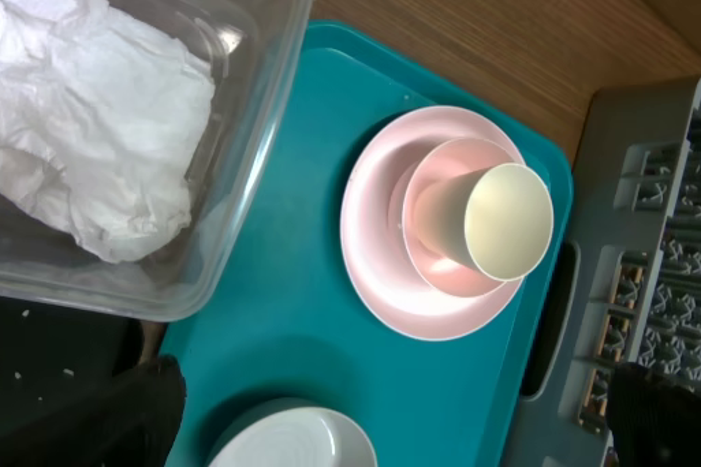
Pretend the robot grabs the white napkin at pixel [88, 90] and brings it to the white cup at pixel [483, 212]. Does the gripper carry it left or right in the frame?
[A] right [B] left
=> A
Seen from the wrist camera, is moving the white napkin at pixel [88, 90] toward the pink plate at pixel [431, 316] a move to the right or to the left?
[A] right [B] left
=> A
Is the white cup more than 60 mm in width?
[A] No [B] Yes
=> B
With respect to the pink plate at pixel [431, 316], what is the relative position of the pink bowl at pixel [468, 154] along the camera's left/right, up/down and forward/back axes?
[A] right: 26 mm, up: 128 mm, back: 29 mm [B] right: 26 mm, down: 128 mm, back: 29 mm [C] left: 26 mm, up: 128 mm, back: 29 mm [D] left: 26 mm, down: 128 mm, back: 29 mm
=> A
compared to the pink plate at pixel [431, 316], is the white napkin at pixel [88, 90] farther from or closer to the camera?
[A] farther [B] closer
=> B
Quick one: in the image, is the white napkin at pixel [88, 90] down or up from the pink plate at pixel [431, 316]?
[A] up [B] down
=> A
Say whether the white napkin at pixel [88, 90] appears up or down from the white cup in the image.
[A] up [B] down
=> A
